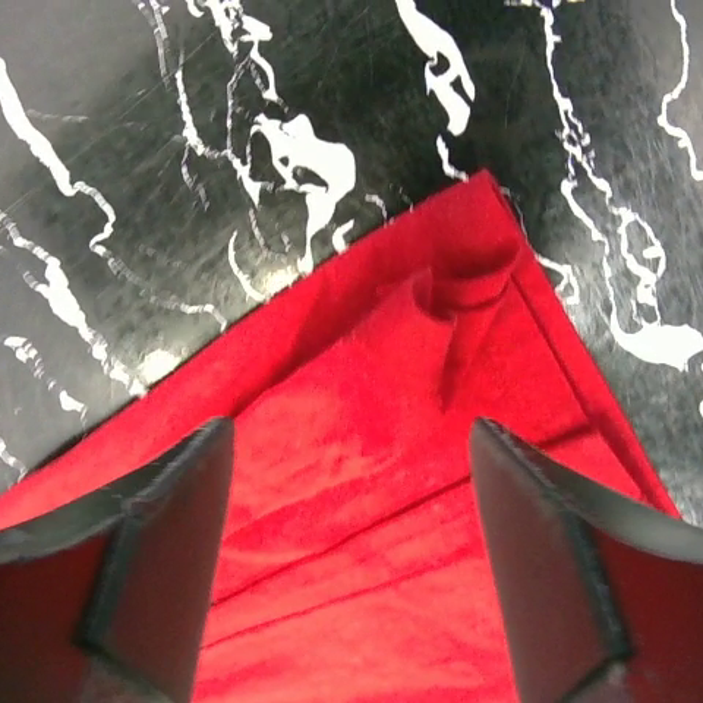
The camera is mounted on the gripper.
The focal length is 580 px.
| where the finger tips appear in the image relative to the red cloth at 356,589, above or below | above |
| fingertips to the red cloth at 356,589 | 6 inches |
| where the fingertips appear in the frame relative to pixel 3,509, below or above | above |
